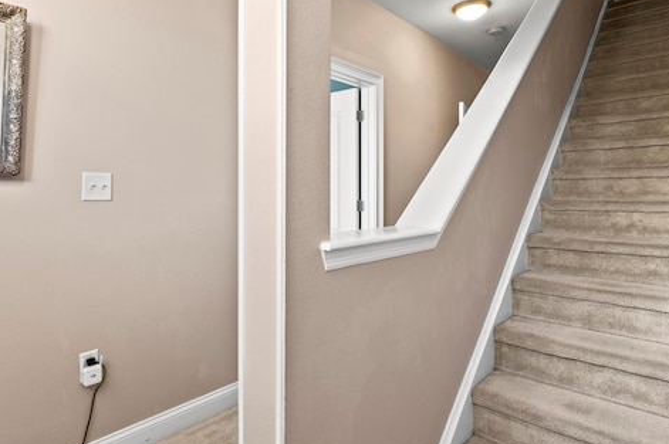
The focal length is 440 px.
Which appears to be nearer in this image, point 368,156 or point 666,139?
point 666,139

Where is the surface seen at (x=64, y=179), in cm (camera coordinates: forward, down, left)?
(162, -17, 106)

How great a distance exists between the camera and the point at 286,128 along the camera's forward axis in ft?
3.17

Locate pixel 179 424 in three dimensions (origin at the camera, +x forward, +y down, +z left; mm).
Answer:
(2045, 945, 730)

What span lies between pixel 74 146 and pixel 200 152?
1.93ft

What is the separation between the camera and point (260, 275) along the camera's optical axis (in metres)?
1.01

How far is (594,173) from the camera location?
8.21 feet

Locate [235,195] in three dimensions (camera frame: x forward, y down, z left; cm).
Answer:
(225, -14, 52)

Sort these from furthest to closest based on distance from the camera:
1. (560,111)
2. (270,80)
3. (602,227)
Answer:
(560,111), (602,227), (270,80)

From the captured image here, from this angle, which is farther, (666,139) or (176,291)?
(666,139)

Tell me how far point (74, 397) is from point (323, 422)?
116 centimetres

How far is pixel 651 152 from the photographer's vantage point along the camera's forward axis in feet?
8.12

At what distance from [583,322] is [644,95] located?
1.65 metres

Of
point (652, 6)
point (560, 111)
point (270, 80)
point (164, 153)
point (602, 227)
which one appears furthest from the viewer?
point (652, 6)

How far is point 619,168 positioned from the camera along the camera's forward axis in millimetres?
2504

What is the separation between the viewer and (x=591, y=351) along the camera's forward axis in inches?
69.4

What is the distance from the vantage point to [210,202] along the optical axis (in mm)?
2148

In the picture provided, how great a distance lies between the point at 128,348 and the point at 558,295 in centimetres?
189

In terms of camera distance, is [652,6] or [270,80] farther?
[652,6]

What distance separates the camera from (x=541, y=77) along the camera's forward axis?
2493 millimetres

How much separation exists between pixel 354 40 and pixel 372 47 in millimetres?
226

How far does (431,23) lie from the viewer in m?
3.47

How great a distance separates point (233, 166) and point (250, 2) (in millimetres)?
1301
